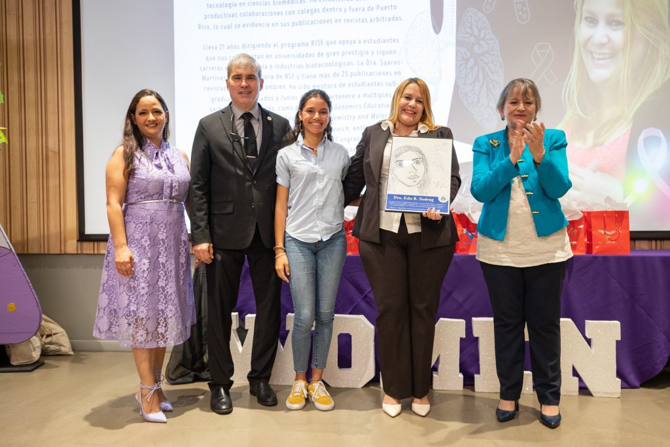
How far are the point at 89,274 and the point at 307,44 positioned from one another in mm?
2455

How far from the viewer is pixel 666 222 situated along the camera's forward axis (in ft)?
11.1

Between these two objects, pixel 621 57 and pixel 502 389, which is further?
pixel 621 57

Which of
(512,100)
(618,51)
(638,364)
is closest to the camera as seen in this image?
(512,100)

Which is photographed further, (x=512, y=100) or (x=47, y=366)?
(x=47, y=366)

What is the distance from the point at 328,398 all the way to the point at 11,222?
300 cm

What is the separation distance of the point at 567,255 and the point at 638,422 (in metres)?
0.90

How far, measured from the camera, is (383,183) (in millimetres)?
2404

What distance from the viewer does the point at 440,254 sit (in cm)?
236

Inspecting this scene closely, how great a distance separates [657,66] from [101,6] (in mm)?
4039

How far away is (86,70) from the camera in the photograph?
381 centimetres

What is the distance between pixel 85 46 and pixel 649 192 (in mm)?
4249

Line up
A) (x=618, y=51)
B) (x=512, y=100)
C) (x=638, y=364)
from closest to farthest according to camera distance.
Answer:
(x=512, y=100)
(x=638, y=364)
(x=618, y=51)

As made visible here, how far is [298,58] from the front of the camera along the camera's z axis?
3.60m

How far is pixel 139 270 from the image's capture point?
2.36 meters

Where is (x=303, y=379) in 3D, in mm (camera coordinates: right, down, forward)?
(-169, 831, 2625)

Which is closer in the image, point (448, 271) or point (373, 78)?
point (448, 271)

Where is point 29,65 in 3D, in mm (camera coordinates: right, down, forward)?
(-2375, -1232, 3842)

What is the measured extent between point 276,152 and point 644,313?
7.41 ft

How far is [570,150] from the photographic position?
3.40 m

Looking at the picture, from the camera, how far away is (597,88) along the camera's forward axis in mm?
3387

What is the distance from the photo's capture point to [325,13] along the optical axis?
3.57 m

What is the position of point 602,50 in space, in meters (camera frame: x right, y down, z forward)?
(1.83, -1.18, 3.38)
